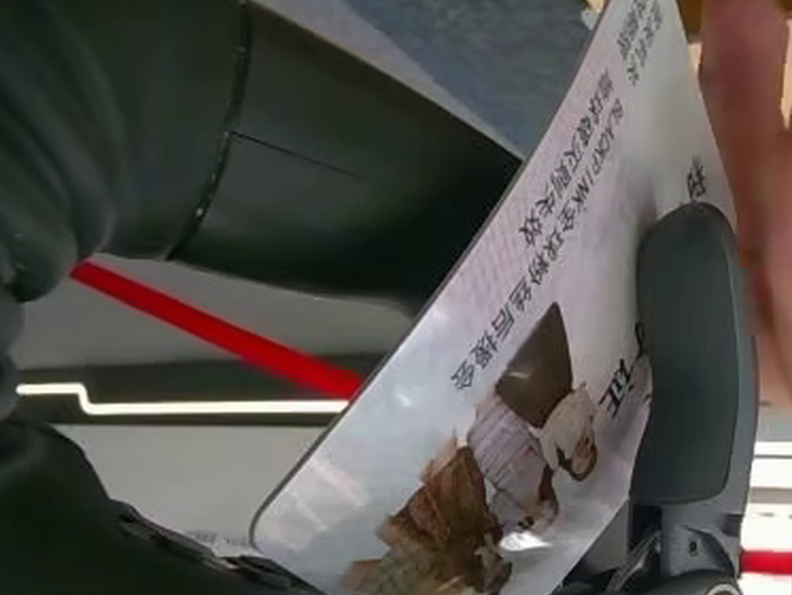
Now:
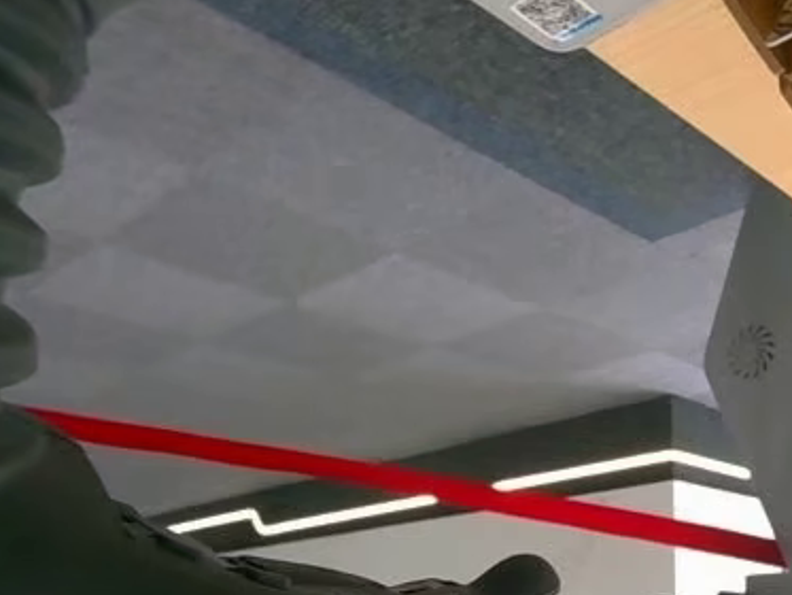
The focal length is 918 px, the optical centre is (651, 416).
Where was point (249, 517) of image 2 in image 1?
[76, 391]
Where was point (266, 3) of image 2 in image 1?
out of view
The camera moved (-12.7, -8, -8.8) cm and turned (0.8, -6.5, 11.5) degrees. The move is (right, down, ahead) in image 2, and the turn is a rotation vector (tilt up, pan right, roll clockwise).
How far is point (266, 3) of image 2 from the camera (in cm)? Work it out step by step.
Same point in image 1: out of view, so can't triangulate
Estimated depth ~ 147.3 cm
